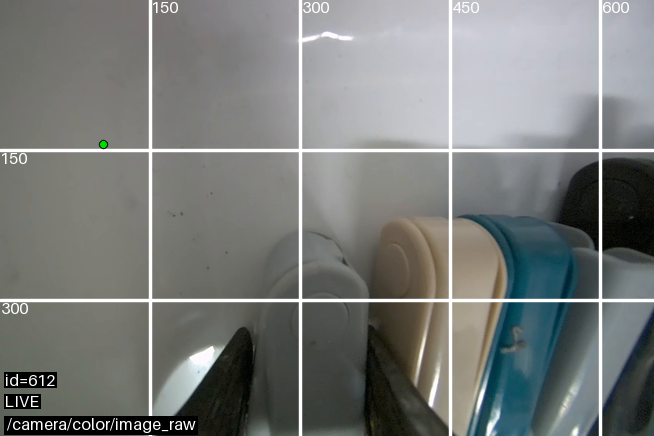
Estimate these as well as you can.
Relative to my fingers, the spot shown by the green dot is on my left.
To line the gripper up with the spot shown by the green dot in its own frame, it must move 2.7 inches up.
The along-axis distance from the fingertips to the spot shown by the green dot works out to 0.4 inches.
